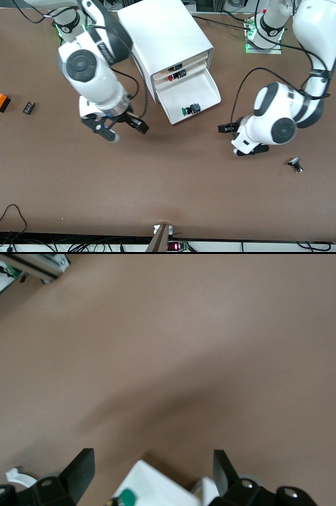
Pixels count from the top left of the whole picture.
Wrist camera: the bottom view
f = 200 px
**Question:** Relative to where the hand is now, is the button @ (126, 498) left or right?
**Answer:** left

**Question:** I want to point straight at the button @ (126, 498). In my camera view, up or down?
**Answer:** down

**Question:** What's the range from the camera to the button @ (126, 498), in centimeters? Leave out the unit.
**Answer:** 40.7

